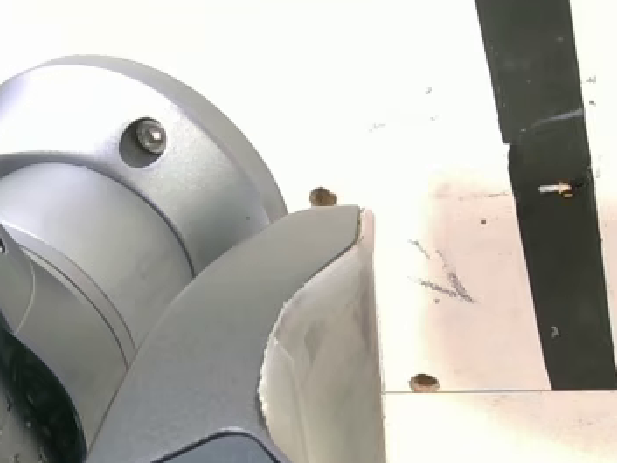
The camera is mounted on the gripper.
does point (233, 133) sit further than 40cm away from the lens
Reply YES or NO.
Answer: NO
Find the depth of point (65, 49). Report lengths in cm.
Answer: Somewhere near 19.7cm.
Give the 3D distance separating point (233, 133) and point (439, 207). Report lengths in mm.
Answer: It's about 59mm.
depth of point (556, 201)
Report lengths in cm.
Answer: The camera is 17.0cm from point (556, 201).
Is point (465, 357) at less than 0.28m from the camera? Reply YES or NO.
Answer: YES
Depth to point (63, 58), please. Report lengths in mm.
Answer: I'd say 197mm.
